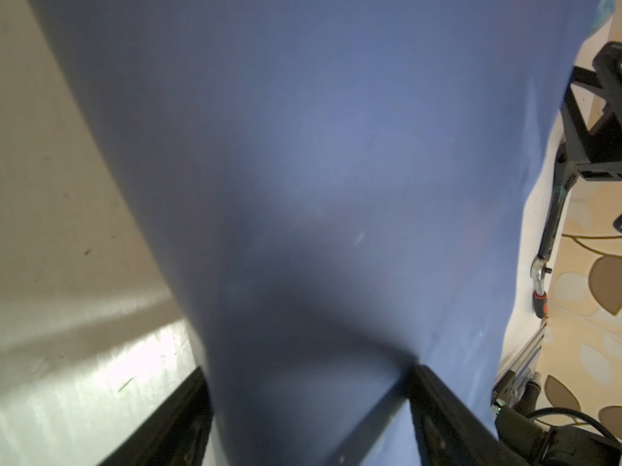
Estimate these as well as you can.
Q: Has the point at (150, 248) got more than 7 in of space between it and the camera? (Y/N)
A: N.
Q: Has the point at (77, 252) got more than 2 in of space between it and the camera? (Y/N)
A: Y.
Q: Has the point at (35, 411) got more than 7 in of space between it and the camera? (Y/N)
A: N.
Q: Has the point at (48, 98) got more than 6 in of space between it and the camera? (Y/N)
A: N.
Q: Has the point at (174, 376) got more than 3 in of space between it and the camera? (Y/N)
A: Y.
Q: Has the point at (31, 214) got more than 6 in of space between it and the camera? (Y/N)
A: N.
